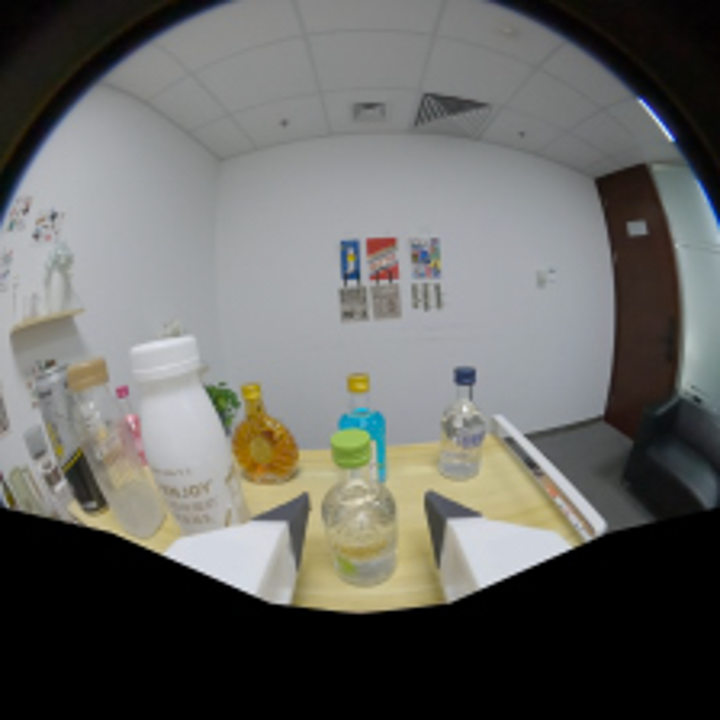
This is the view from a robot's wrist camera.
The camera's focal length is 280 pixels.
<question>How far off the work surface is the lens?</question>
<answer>Approximately 157 mm</answer>
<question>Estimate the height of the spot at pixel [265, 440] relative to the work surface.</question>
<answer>Approximately 47 mm</answer>
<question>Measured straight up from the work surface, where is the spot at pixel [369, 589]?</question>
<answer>Approximately 0 mm</answer>
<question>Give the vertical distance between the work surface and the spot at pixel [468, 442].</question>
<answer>Approximately 41 mm</answer>
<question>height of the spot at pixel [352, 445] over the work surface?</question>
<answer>Approximately 97 mm</answer>
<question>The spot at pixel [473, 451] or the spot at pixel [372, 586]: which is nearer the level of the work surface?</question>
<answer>The spot at pixel [372, 586]</answer>
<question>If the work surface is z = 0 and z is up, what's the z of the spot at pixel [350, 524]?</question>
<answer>Approximately 59 mm</answer>
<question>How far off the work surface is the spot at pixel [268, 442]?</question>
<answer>Approximately 44 mm</answer>
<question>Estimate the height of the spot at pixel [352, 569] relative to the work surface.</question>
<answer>Approximately 23 mm</answer>
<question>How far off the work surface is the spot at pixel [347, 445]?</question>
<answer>Approximately 98 mm</answer>
